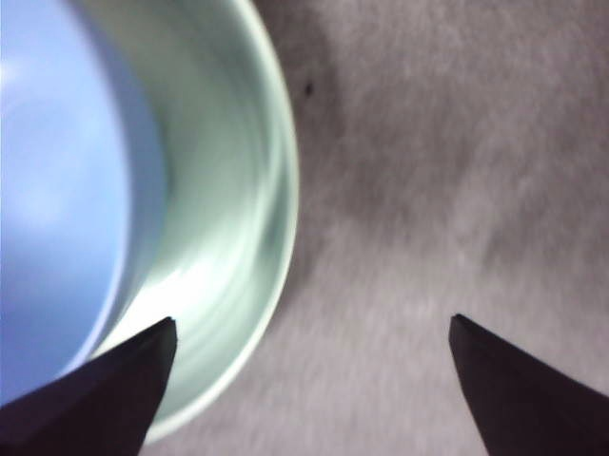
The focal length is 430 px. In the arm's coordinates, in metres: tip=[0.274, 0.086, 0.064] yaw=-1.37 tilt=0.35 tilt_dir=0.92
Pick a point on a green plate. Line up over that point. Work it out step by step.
Green plate: at (202, 57)
Going straight down, the gripper lands at: (337, 296)
Error right in the image ≈ -0.050 m
Error up in the image ≈ 0.086 m
Image right, in the arm's axes = (cos(yaw), sin(yaw)) = (cos(-1.37), sin(-1.37)) = (0.199, -0.980)
Image up, in the arm's axes = (-sin(yaw), cos(yaw)) = (0.980, 0.199)
Move = error right × image right + error up × image up = -0.050 × (0.199, -0.980) + 0.086 × (0.980, 0.199) = (0.074, 0.066) m
Target = tip + move = (0.274, 0.086) + (0.074, 0.066) = (0.348, 0.152) m
Distance to move = √(0.074² + 0.066²) = 0.099 m
Lined up to begin with (within 0.02 m)? 0.099 ≥ 0.02, so no
